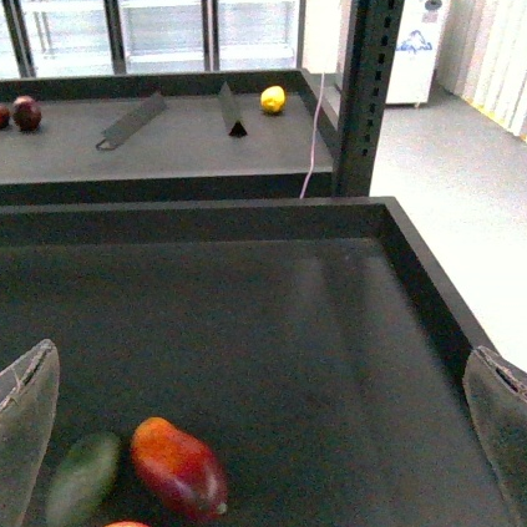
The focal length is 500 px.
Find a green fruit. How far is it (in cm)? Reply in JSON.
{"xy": [84, 479], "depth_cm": 45.8}
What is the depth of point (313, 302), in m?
0.737
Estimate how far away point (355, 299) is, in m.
0.741
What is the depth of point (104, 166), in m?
1.130
